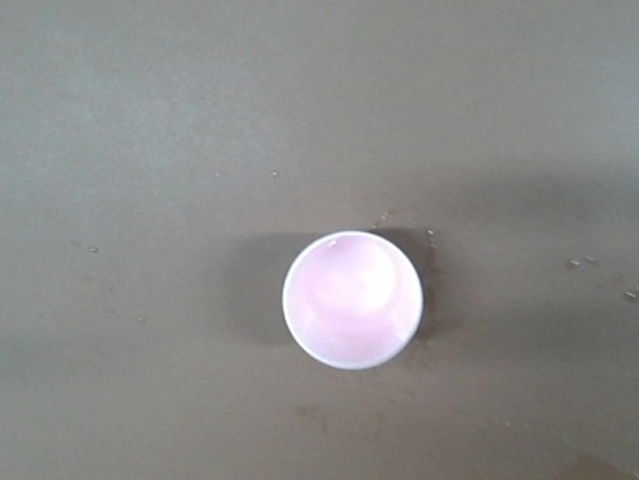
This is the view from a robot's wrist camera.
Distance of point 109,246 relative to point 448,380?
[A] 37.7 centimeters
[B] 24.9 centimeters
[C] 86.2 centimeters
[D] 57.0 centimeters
B
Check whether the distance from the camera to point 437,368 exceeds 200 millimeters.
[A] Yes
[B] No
A
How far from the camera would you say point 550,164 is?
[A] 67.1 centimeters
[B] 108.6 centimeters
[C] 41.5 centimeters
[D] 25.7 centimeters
C
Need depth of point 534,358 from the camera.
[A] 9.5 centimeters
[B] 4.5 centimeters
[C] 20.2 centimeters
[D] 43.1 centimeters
D
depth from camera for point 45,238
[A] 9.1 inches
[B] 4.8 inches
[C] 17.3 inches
C
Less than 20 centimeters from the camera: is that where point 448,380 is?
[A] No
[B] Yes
A
